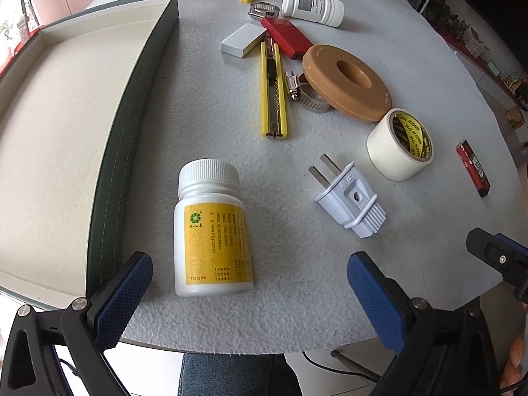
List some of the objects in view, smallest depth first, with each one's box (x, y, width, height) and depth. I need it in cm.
white pill bottle: [174, 159, 79, 138], 8.7 cm
white electrical plug: [309, 154, 77, 84], 12.4 cm
white tape roll: [367, 108, 67, 74], 12.7 cm
brown round disc: [303, 45, 89, 77], 14.7 cm
yellow utility knife: [260, 34, 28, 105], 15.2 cm
metal hose clamp: [285, 71, 46, 42], 15.6 cm
small white box: [221, 23, 45, 35], 17.6 cm
red box: [261, 18, 52, 41], 18.1 cm
metal hose clamp: [248, 2, 32, 19], 20.1 cm

